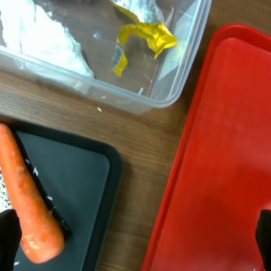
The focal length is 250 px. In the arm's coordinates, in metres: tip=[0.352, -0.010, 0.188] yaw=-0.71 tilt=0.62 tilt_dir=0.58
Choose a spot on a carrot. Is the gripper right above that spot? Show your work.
Carrot: at (28, 203)
Where the gripper would land: (106, 186)
Offset right in the image ~ -0.078 m
Offset up in the image ~ -0.015 m
Image right, in the arm's axes = (cos(yaw), sin(yaw)) = (cos(-0.71), sin(-0.71)) = (0.758, -0.652)
Image up, in the arm's axes = (-sin(yaw), cos(yaw)) = (0.652, 0.758)
Move = offset right * image right + offset up * image up = -0.078 * (0.758, -0.652) + (-0.015) * (0.652, 0.758) = (-0.069, 0.039) m
Target = tip + move = (0.352, -0.010) + (-0.069, 0.039) = (0.283, 0.029) m
Length of the move = sqrt((-0.069)**2 + 0.039**2) = 0.079 m
Lined up (within 0.02 m)? 0.079 >= 0.02, so no
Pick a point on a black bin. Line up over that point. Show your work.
Black bin: at (87, 181)
Where the gripper would land: (106, 186)
Offset right in the image ~ -0.021 m
Offset up in the image ~ 0.007 m
Image right, in the arm's axes = (cos(yaw), sin(yaw)) = (cos(-0.71), sin(-0.71)) = (0.758, -0.652)
Image up, in the arm's axes = (-sin(yaw), cos(yaw)) = (0.652, 0.758)
Move = offset right * image right + offset up * image up = -0.021 * (0.758, -0.652) + 0.007 * (0.652, 0.758) = (-0.011, 0.019) m
Target = tip + move = (0.352, -0.010) + (-0.011, 0.019) = (0.341, 0.009) m
Length of the move = sqrt((-0.011)**2 + 0.019**2) = 0.022 m
Lined up already (within 0.02 m)? 0.022 >= 0.02, so no
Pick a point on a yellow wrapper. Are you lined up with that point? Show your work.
Yellow wrapper: at (157, 37)
Where the gripper would land: (106, 186)
Offset right in the image ~ 0.050 m
Offset up in the image ~ 0.172 m
Image right, in the arm's axes = (cos(yaw), sin(yaw)) = (cos(-0.71), sin(-0.71)) = (0.758, -0.652)
Image up, in the arm's axes = (-sin(yaw), cos(yaw)) = (0.652, 0.758)
Move = offset right * image right + offset up * image up = 0.050 * (0.758, -0.652) + 0.172 * (0.652, 0.758) = (0.150, 0.098) m
Target = tip + move = (0.352, -0.010) + (0.150, 0.098) = (0.502, 0.088) m
Length of the move = sqrt(0.150**2 + 0.098**2) = 0.179 m
Lined up (within 0.02 m)? 0.179 >= 0.02, so no
